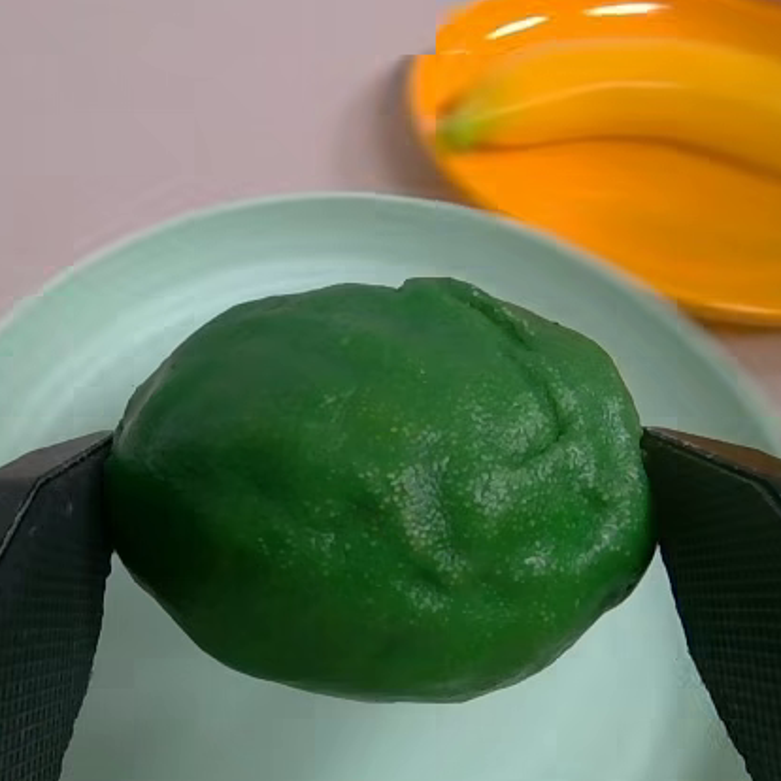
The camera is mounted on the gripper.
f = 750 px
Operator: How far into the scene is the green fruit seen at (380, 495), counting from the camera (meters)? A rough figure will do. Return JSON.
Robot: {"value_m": 0.08}
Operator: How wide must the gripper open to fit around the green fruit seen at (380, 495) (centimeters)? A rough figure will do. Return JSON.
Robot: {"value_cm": 7}
